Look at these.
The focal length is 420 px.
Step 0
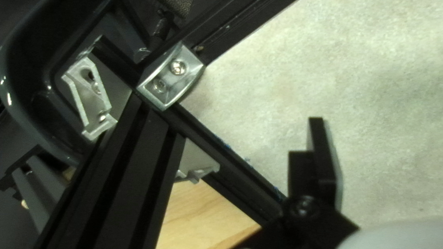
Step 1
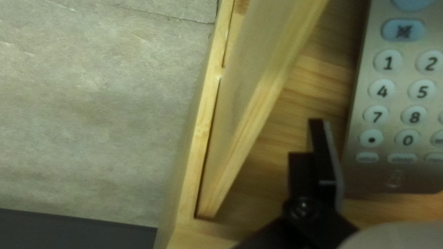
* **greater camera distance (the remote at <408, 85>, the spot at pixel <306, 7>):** the remote at <408, 85>
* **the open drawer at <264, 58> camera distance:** 0.106 metres
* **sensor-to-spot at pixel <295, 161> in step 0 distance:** 0.132 metres
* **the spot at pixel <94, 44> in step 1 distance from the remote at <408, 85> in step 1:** 0.227 metres
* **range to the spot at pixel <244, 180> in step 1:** 0.188 metres
